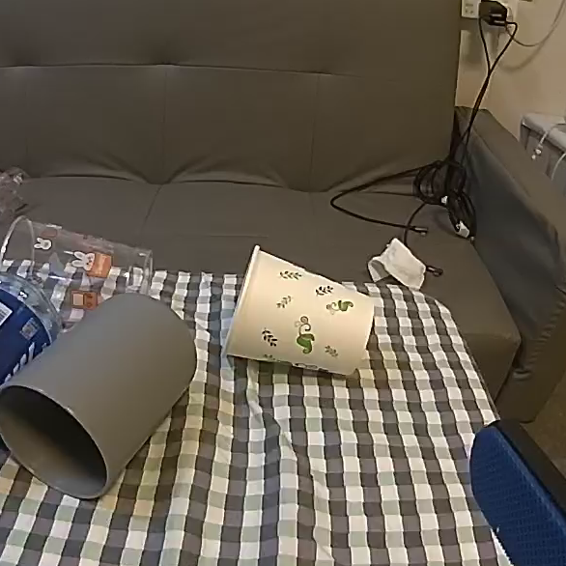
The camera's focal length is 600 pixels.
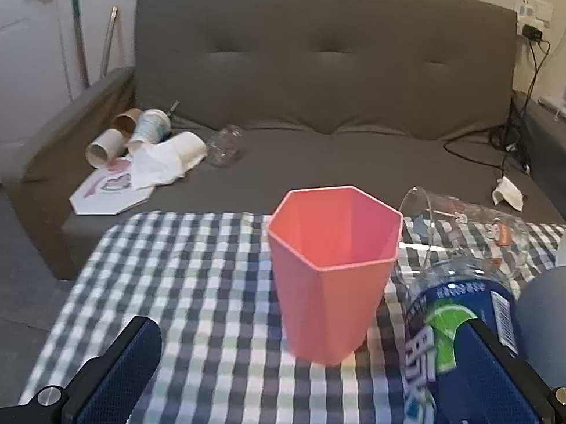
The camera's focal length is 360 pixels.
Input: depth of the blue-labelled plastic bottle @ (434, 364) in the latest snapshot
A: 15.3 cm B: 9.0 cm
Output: A: 15.3 cm
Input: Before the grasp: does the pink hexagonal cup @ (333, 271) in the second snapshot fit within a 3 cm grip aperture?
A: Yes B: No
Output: B: No
